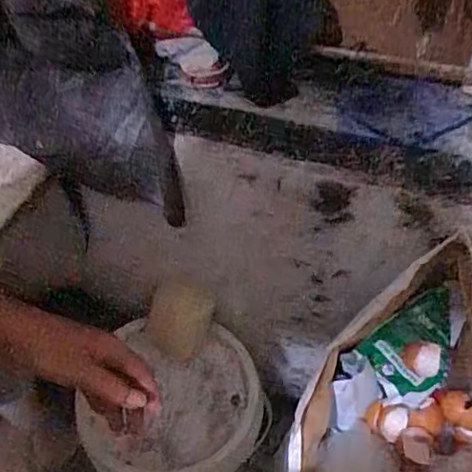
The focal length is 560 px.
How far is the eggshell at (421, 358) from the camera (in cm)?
65.5
